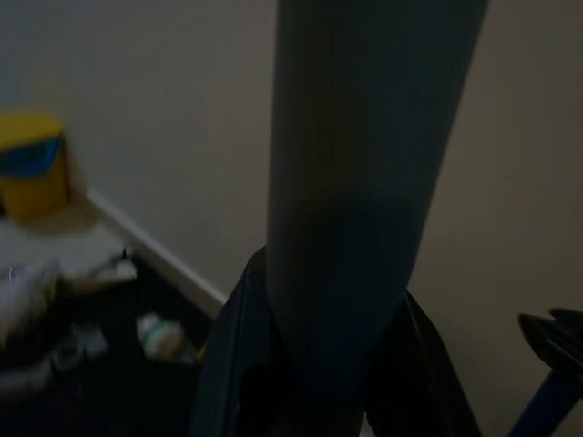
The camera is separated from the spot at (113, 302) by 34 inches.
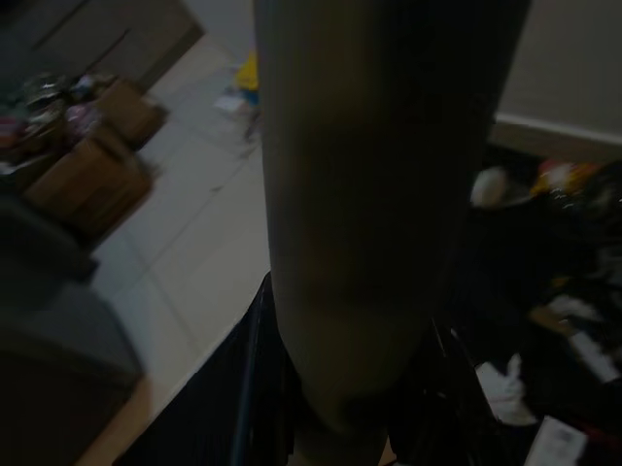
The camera is separated from the handle near (380, 194) by 2 inches.
